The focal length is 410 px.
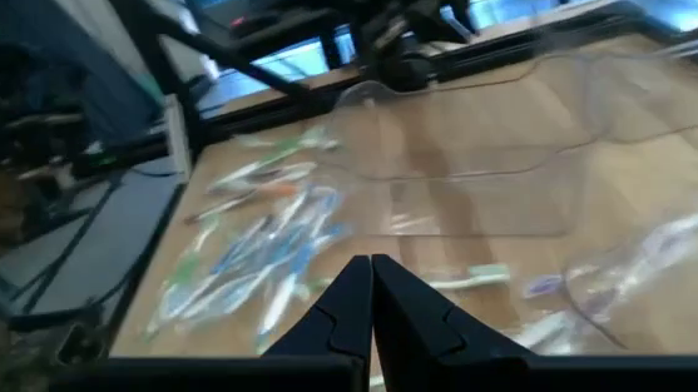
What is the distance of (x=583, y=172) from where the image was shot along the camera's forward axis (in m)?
0.425

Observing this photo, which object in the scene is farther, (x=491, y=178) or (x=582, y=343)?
(x=491, y=178)

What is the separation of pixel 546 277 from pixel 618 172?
0.512 ft

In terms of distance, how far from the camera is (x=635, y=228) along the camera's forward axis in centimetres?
35.7

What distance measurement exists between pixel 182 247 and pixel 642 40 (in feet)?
2.265

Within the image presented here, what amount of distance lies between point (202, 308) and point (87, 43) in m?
3.129

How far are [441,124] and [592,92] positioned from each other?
190 millimetres

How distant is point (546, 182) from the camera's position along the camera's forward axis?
0.429m

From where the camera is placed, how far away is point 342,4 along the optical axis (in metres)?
0.662

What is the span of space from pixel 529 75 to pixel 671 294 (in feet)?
1.266

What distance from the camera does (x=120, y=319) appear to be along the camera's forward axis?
1.437ft

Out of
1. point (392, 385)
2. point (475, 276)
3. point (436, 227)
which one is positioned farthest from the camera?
point (436, 227)

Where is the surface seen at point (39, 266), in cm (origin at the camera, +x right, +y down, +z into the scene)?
(-164.2, 37.2, 209.0)

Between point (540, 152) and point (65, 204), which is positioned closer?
point (540, 152)

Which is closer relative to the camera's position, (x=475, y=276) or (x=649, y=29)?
(x=475, y=276)

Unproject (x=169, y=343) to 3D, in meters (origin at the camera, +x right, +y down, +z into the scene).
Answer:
(-0.177, 0.146, 0.394)

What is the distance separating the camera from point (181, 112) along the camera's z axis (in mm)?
668

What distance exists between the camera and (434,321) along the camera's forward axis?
6.8cm

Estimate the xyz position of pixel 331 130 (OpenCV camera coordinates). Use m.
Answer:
(-0.028, -0.101, 0.635)

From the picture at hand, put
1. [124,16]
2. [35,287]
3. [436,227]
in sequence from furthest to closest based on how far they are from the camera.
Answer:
[35,287] → [124,16] → [436,227]

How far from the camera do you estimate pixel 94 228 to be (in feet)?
7.292

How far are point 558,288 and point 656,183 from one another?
0.163 metres

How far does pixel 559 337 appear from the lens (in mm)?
291
